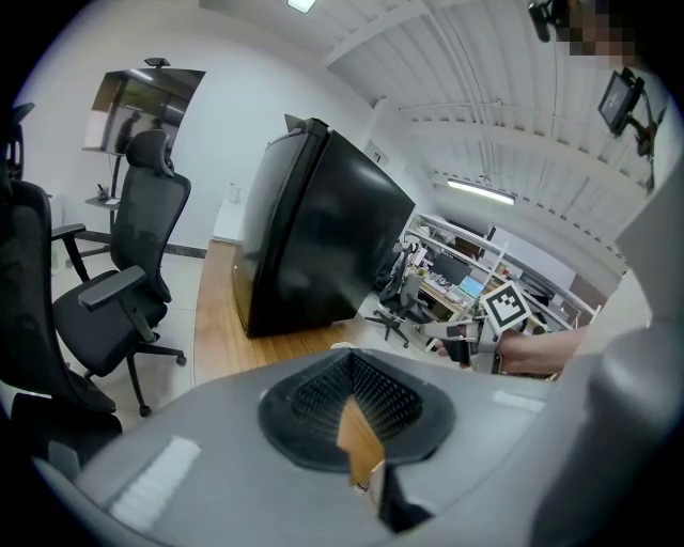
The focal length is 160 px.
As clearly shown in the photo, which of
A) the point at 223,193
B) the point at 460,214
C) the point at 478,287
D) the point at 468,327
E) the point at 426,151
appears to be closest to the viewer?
the point at 468,327

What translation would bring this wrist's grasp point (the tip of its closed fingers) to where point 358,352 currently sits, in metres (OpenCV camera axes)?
(0.001, -0.001, -0.010)

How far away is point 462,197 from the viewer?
307.7cm

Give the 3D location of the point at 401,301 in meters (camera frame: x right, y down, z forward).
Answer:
(0.626, 0.315, 1.701)

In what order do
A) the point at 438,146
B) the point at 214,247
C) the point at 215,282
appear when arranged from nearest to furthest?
the point at 215,282
the point at 214,247
the point at 438,146

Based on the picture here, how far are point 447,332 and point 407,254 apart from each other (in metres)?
1.54

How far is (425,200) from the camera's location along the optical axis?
3360 mm

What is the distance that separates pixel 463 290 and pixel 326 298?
2.41 meters

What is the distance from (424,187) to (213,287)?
13.091ft

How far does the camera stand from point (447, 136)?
1697 millimetres

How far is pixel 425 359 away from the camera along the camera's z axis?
177.4 cm

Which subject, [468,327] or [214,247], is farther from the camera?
[214,247]

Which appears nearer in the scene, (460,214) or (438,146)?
(438,146)

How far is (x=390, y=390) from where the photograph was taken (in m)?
0.07

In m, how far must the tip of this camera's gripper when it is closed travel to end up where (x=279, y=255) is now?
0.24

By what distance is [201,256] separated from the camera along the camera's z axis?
59.80 inches

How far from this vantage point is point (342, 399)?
96 millimetres

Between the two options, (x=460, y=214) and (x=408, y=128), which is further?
(x=460, y=214)

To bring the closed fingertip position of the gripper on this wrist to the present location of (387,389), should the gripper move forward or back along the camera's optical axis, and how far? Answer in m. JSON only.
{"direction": "back", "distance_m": 0.036}

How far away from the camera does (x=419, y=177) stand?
2.85 m

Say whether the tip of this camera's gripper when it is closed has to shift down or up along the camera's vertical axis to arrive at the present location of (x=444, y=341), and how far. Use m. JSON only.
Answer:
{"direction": "down", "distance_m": 0.081}

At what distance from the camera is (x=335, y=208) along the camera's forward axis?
0.31 metres

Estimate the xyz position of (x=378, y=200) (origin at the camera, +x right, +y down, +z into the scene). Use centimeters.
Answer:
(8.2, -17.2, 35.7)

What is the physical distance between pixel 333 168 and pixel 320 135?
0.06 metres

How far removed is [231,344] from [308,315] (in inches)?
8.34

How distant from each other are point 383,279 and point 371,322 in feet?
2.68

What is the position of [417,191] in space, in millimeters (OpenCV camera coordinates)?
(1540, -1722, 3027)
